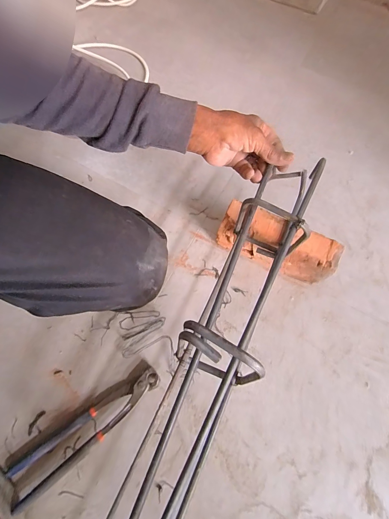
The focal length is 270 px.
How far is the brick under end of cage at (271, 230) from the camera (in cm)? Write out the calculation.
Edge pixels: (222, 219), (336, 269)
Physical size across the line of sight ≈ 21.9 cm
Apparent size = √((336 - 222)² + (269 - 219)²) = 124 px
Depth = focal length × physical size / apparent size = 270 × 21.9 / 124 = 47.7 cm
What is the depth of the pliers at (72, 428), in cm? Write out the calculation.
Edge pixels: (12, 504), (158, 382)
Physical size across the line of sight ≈ 26.5 cm
Apparent size = √((158 - 12)² + (504 - 382)²) = 190 px
Depth = focal length × physical size / apparent size = 270 × 26.5 / 190 = 37.7 cm
